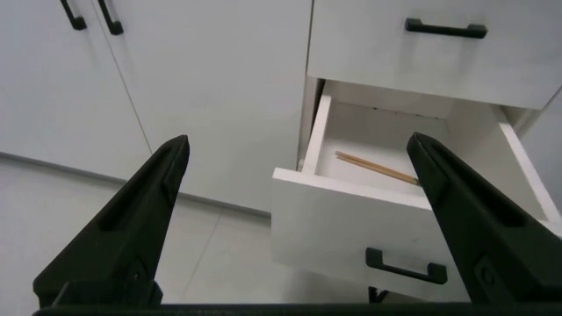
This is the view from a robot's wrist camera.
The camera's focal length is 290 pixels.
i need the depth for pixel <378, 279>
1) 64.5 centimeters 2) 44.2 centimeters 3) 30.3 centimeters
2
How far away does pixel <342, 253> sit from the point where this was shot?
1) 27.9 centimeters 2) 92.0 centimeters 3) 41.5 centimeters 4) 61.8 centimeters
3
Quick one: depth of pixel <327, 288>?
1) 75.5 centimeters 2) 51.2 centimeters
1
